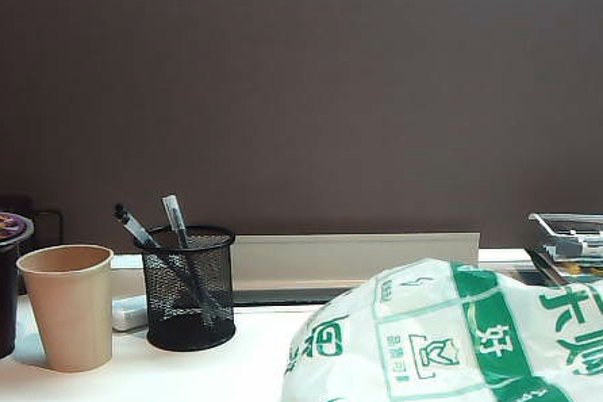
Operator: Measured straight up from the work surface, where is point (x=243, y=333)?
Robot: around 0.0 centimetres
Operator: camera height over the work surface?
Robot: around 26.0 centimetres
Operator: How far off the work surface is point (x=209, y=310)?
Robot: around 3.0 centimetres
